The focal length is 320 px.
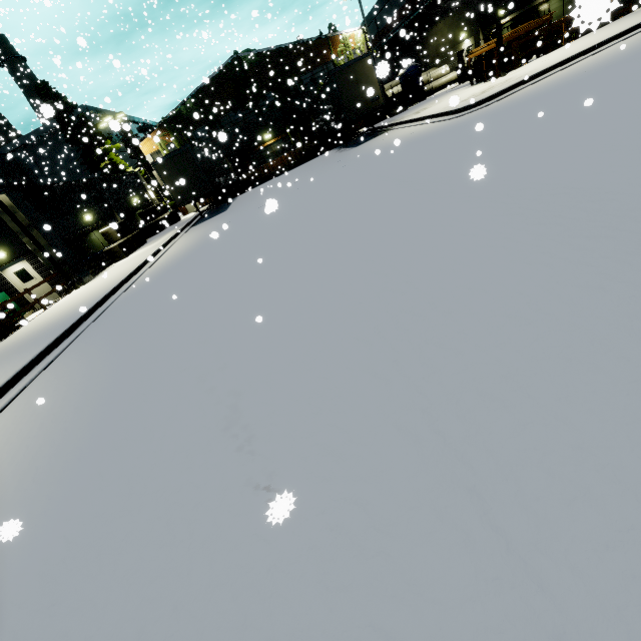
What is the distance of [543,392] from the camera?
83.7 inches

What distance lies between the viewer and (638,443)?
1.68m

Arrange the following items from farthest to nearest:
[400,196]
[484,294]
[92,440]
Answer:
[400,196] → [92,440] → [484,294]

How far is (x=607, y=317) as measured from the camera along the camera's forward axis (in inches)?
94.3

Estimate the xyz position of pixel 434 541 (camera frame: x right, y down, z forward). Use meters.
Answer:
(0.60, 1.17, 1.70)

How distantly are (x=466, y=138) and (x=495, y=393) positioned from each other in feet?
32.0

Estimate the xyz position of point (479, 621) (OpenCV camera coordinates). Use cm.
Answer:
(69, 131, 139)

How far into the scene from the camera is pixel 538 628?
4.30ft

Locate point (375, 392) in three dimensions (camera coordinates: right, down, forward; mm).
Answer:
(465, 610, 2730)

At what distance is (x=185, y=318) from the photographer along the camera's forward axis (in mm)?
6391

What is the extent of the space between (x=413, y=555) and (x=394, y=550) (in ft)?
0.34

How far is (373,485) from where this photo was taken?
6.82ft

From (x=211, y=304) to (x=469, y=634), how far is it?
19.7 ft

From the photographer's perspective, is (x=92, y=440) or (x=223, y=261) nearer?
(x=92, y=440)

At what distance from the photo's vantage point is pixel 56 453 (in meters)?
4.12

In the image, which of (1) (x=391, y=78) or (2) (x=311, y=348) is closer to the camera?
(2) (x=311, y=348)

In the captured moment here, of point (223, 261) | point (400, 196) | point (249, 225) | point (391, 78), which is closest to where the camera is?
point (400, 196)

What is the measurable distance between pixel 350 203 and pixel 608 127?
523 centimetres

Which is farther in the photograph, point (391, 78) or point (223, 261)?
point (391, 78)

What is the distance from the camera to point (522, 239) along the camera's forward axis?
3729mm

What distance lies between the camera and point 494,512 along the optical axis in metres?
1.69

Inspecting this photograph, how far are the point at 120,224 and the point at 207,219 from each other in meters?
5.51

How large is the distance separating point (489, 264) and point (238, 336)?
3402mm
